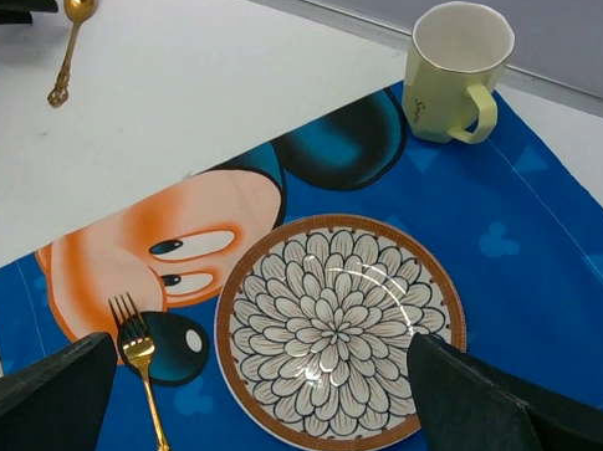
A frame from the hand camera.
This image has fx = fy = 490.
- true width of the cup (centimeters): 7.7
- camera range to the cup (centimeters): 43.2
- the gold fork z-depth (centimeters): 45.3
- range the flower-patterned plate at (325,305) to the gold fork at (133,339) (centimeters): 17.9
